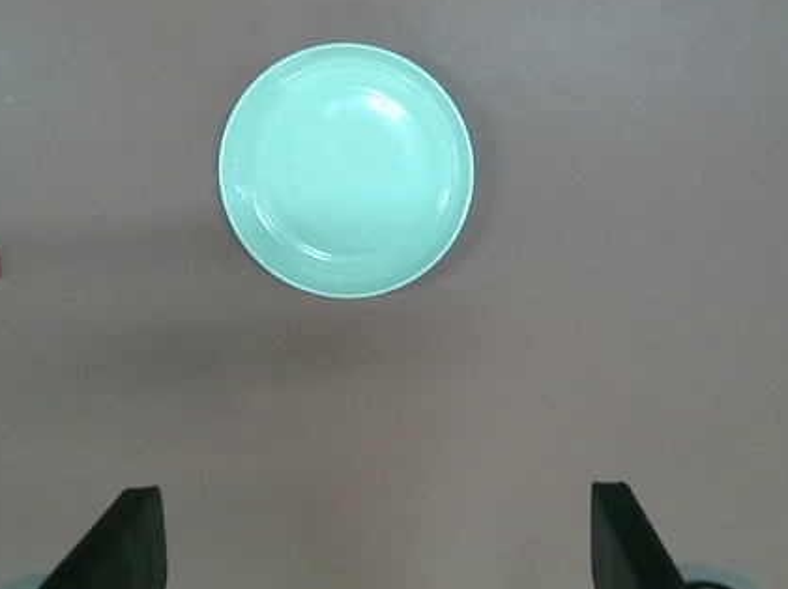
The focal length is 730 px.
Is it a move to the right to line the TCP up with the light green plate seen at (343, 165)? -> nope
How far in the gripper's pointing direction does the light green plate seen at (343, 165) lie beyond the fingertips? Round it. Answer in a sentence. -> Depth-wise, along the approach, the light green plate seen at (343, 165) lies in front of the fingers by 0.43 metres.
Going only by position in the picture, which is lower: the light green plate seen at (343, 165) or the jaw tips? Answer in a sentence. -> The jaw tips are lower in the picture.
